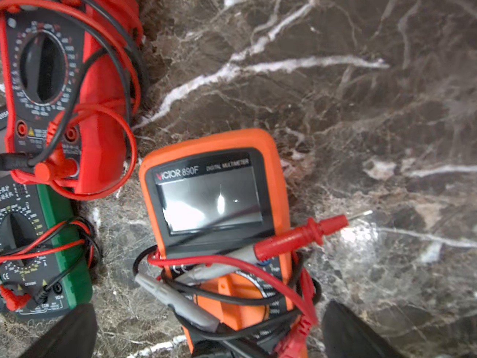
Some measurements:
Operator: From the camera's view, which side of the orange multimeter located at (214, 188) faces away from the green-edged multimeter located at (21, 209), right or left, so a sideways reach there won't hit the green-edged multimeter located at (21, 209)?
a. left
b. right
Robot: b. right
Operator: Would light from a torch held at the orange multimeter located at (214, 188) have to travel right or left across the picture to reach the green-edged multimeter located at (21, 209)?
a. left
b. right
Robot: a. left
